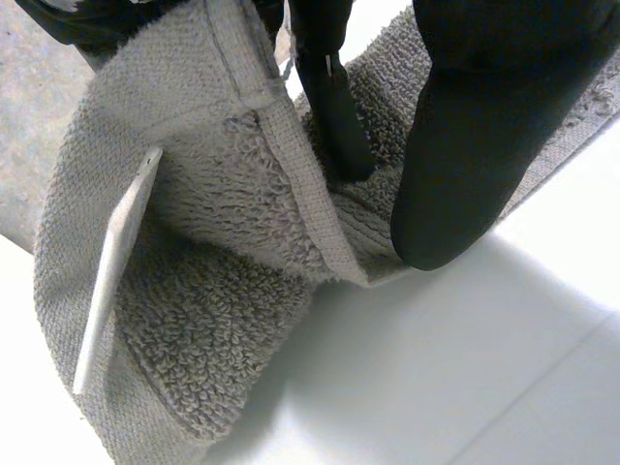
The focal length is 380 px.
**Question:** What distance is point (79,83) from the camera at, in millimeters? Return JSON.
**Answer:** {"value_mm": 481}

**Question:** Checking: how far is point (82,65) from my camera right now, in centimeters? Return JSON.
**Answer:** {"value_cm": 47.5}

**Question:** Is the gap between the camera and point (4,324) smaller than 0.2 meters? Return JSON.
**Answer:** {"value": false}

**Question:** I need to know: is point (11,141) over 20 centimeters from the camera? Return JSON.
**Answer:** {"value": true}

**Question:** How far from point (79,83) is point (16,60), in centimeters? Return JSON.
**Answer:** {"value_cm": 6.6}

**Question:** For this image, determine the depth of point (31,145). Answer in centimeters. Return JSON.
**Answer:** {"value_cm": 48.7}

